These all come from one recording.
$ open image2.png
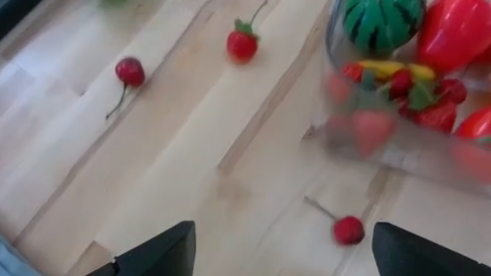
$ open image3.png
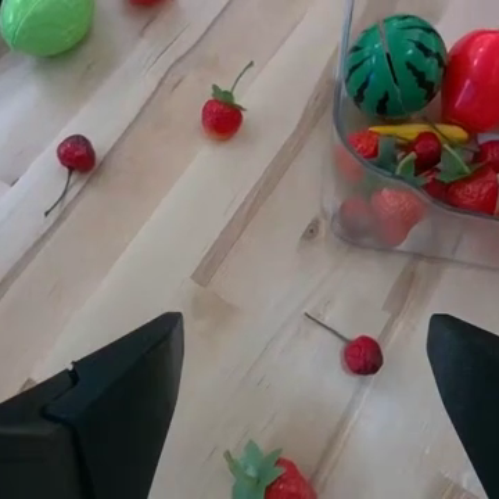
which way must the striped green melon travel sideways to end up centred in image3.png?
left

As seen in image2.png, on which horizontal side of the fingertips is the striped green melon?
right

